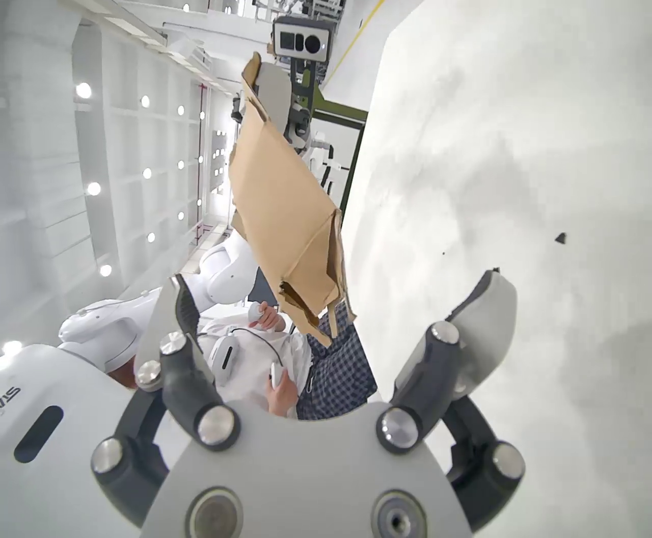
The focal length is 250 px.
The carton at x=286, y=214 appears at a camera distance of 0.16 metres.
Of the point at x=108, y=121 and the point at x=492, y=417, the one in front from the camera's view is the point at x=492, y=417.
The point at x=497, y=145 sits 0.21 metres from the camera.
